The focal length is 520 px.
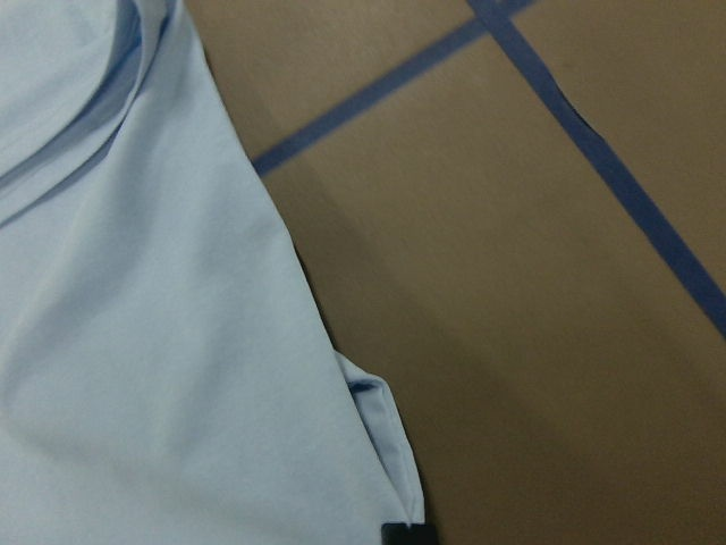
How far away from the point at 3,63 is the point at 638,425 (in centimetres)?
33.7

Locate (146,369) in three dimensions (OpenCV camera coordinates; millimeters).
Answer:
(-92, 42, 221)

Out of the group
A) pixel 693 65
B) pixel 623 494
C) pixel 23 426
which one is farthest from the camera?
pixel 23 426

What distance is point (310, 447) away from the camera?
0.202 meters

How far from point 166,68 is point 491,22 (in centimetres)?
14.9

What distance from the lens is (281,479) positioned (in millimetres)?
203

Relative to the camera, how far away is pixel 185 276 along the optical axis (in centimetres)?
22.4

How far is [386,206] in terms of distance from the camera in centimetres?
21.9

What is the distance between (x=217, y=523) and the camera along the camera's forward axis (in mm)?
206

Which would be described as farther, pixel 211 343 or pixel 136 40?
pixel 136 40

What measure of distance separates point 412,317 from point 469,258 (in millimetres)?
33

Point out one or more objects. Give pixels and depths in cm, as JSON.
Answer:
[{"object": "shirt", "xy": [135, 342], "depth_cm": 22.4}]

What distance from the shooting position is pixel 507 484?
192 millimetres

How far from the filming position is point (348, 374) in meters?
0.207

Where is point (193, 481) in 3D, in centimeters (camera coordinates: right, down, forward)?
(-6.8, 8.4, 20.8)

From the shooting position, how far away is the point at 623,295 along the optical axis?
0.196 m

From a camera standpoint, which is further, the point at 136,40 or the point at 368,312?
the point at 136,40

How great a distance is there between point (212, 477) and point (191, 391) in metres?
0.035
